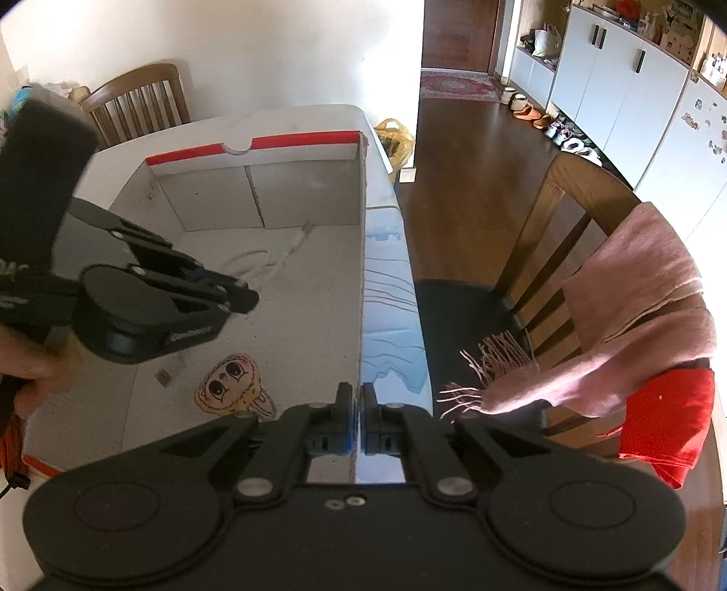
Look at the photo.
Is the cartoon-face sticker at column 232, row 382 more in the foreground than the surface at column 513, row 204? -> Yes.
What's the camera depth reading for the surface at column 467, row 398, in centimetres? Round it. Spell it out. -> Fifty-six centimetres.
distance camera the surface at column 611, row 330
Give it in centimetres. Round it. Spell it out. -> Thirty-five centimetres.
